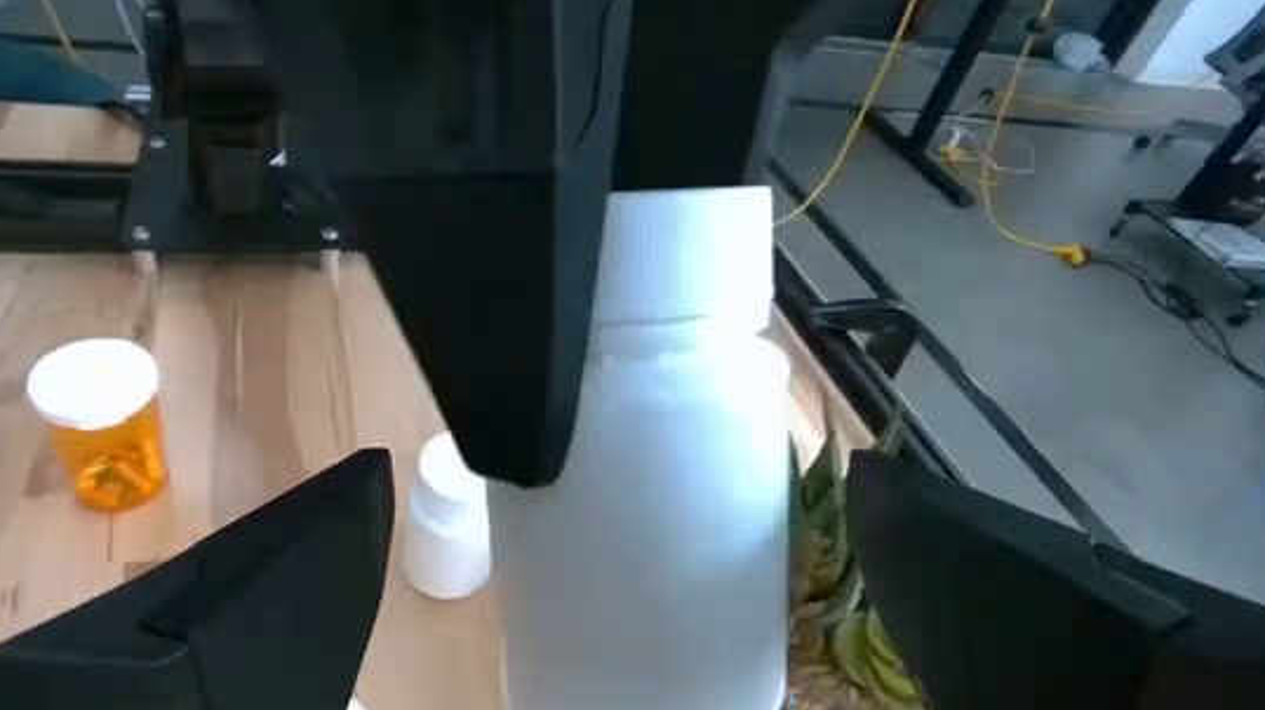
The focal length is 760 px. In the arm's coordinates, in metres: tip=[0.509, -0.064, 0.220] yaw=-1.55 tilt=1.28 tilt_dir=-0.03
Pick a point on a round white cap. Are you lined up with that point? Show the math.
Round white cap: at (92, 382)
Where the gripper would land if lowered vertically: (634, 473)
Gap right in the image ≈ -0.177 m
Gap up in the image ≈ 0.154 m
Image right, in the arm's axes = (cos(yaw), sin(yaw)) = (cos(-1.55), sin(-1.55)) = (0.021, -1.000)
Image up, in the arm's axes = (-sin(yaw), cos(yaw)) = (1.000, 0.021)
Move = gap right · image right + gap up · image up = -0.177 · (0.021, -1.000) + 0.154 · (1.000, 0.021) = (0.150, 0.180) m
Goal = tip + move = (0.509, -0.064) + (0.150, 0.180) = (0.659, 0.116) m
Length of the move = √(0.150² + 0.180²) = 0.234 m
Lined up (within 0.02 m)? 0.234 ≥ 0.02, so no
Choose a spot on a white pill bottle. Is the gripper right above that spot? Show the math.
White pill bottle: at (636, 546)
Where the gripper would land if lowered vertically: (634, 473)
Gap right in the image ≈ -0.003 m
Gap up in the image ≈ -0.022 m
Image right, in the arm's axes = (cos(yaw), sin(yaw)) = (cos(-1.55), sin(-1.55)) = (0.021, -1.000)
Image up, in the arm's axes = (-sin(yaw), cos(yaw)) = (1.000, 0.021)
Move = gap right · image right + gap up · image up = -0.003 · (0.021, -1.000) + (-0.022) · (1.000, 0.021) = (-0.022, 0.003) m
Goal = tip + move = (0.509, -0.064) + (-0.022, 0.003) = (0.487, -0.061) m
Length of the move = √((-0.022)² + 0.003²) = 0.022 m
Lined up (within 0.02 m)? 0.022 ≥ 0.02, so no
